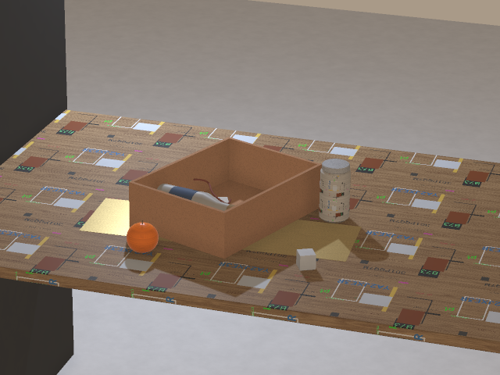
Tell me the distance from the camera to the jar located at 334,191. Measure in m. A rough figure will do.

Estimated at 4.3 m.

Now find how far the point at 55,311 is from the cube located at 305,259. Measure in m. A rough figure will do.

That's roughly 1.3 m.

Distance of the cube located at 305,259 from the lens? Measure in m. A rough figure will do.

Close to 4.1 m.

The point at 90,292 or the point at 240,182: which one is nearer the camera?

Pretty sure it's the point at 240,182.

